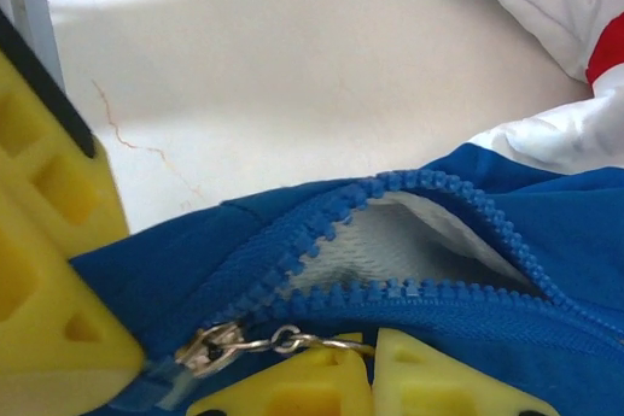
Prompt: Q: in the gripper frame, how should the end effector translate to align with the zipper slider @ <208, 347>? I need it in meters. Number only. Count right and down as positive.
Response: -0.028, -0.011

